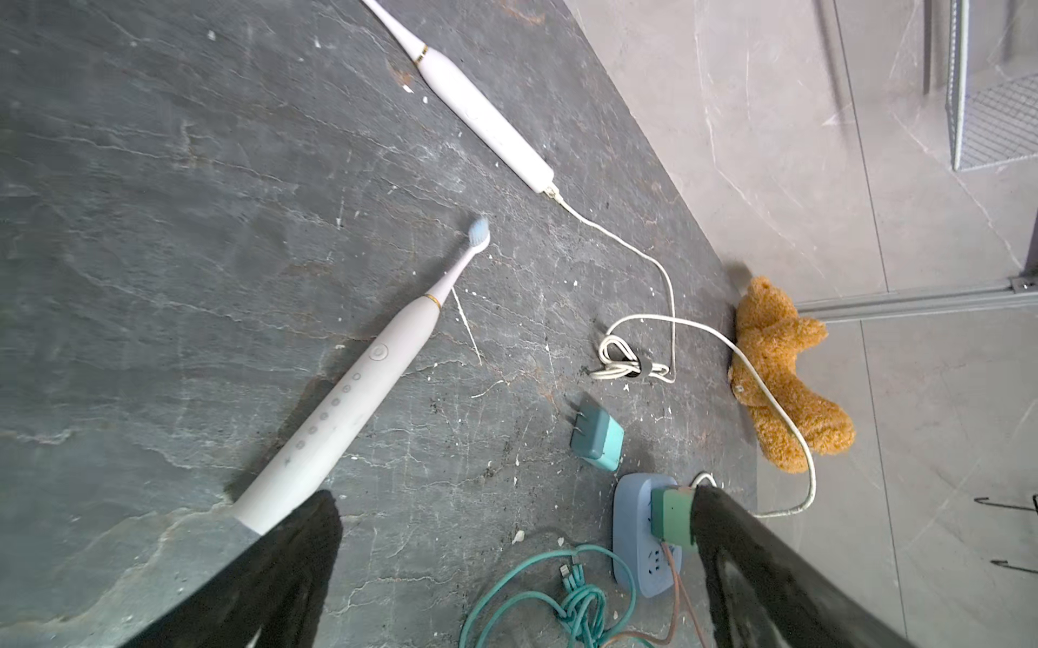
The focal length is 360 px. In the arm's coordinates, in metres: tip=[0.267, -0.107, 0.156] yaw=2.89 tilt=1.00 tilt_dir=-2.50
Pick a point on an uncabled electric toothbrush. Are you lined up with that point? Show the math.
Uncabled electric toothbrush: at (359, 391)
Going straight down, the gripper lands at: (517, 514)
Error right in the image ≈ 0.004 m
Error up in the image ≈ 0.033 m
Image right, in the arm's axes = (cos(yaw), sin(yaw)) = (cos(2.89), sin(2.89)) = (-0.969, 0.249)
Image up, in the arm's axes = (-sin(yaw), cos(yaw)) = (-0.249, -0.969)
Move = error right × image right + error up × image up = 0.004 × (-0.969, 0.249) + 0.033 × (-0.249, -0.969) = (-0.012, -0.031) m
New position = tip + move = (0.267, -0.107) + (-0.012, -0.031) = (0.255, -0.138) m
Distance to move = √((-0.012)² + (-0.031)²) = 0.033 m
Lined up (within 0.02 m)? 0.033 ≥ 0.02, so no
